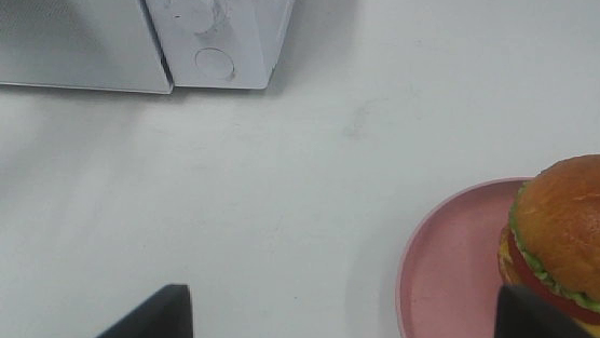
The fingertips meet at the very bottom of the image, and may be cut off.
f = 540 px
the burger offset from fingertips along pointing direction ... 17.2 centimeters
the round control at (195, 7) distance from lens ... 44.3 centimeters
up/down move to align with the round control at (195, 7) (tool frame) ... 4.8 centimeters up
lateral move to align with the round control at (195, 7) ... 11.5 centimeters left
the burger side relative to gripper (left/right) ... Right
